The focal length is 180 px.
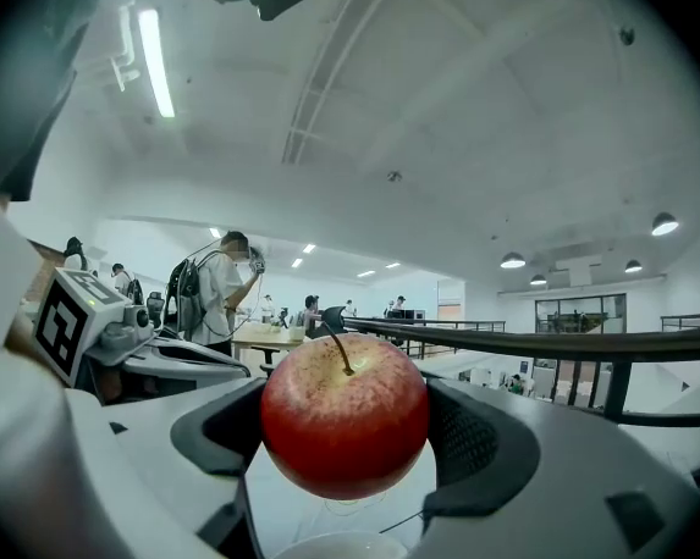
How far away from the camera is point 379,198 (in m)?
3.272

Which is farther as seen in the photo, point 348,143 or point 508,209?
point 508,209

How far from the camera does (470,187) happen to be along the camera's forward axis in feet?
8.887

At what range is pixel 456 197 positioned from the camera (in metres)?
3.013

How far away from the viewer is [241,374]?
135 mm

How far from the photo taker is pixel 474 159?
220.3 centimetres

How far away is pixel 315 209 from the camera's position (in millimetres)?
2840

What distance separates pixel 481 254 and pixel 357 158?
4028mm

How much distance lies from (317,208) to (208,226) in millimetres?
1665

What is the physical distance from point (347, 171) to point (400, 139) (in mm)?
1043

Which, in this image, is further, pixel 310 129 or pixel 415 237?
pixel 415 237

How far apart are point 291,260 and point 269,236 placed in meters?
3.267

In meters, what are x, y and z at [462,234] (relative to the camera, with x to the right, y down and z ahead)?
(2.720, -1.107, 4.043)

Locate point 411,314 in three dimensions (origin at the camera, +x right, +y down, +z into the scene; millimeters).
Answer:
(1494, 844, 4329)

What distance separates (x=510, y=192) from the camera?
2453mm

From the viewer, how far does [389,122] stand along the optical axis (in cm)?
204.2

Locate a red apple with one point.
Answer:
(342, 414)

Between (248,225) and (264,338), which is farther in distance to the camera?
(248,225)
